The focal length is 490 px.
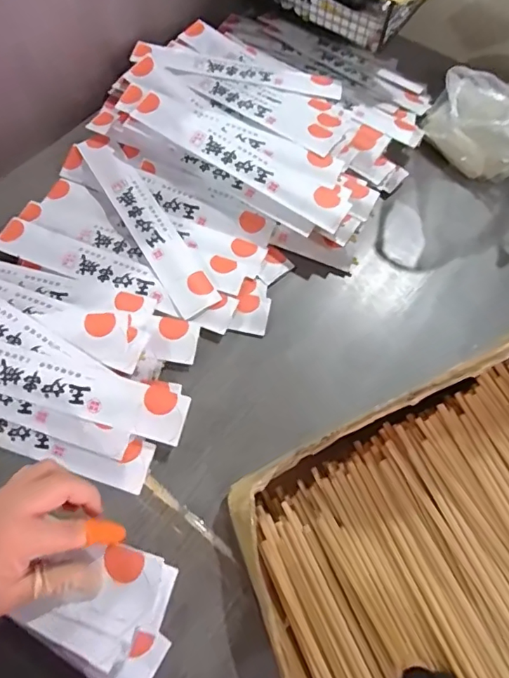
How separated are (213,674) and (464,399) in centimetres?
29.1

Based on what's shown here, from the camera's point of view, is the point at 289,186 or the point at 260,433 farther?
the point at 289,186

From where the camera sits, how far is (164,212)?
566 millimetres

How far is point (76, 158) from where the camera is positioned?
0.59 metres

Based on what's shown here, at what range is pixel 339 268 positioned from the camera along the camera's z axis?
1.844 ft

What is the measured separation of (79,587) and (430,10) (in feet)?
2.76

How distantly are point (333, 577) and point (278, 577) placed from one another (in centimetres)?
4.3

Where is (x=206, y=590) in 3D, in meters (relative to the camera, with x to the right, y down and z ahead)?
(-0.041, 0.207, 0.427)

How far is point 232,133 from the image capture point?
1.819ft

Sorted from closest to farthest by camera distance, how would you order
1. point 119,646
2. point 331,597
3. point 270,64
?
point 119,646
point 331,597
point 270,64

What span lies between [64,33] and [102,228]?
0.23m

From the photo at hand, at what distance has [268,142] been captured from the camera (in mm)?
561

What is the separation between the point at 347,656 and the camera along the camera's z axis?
15.09 inches

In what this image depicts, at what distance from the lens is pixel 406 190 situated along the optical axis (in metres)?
0.62

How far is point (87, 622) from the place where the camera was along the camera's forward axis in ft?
1.17

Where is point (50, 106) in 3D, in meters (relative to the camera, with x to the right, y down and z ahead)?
(-0.258, -0.296, 0.582)

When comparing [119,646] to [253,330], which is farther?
[253,330]

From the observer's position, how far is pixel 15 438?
458mm

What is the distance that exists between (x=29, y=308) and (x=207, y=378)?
7.61 inches

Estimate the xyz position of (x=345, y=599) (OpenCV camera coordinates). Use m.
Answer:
(0.068, 0.194, 0.391)

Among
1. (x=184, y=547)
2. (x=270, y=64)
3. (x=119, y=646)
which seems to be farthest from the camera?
(x=270, y=64)

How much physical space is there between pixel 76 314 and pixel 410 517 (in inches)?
13.75
